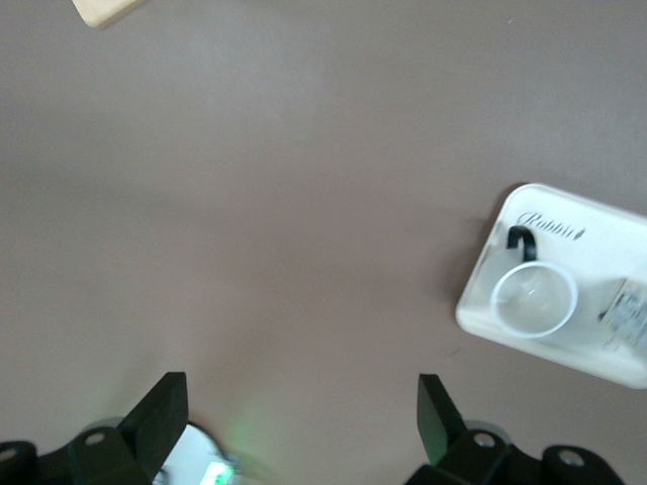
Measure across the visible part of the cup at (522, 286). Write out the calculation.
True size ≈ 11.9 cm
Edge pixels: (492, 254), (560, 327)
Apparent size = √((560 − 492)² + (327 − 254)²) = 100 px
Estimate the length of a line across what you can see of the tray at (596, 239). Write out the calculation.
True size ≈ 22.9 cm
Edge pixels: (547, 358), (599, 203)
Apparent size = √((599 − 547)² + (358 − 203)²) = 163 px
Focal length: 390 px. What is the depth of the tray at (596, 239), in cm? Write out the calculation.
Distance from the camera = focal length × true size / apparent size = 390 × 22.9 / 163 = 54.8 cm
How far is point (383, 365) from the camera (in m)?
0.599
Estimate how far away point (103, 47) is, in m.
0.520
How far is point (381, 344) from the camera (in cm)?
59.0
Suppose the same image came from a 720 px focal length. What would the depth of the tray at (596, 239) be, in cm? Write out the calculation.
Distance from the camera = focal length × true size / apparent size = 720 × 22.9 / 163 = 101.2 cm
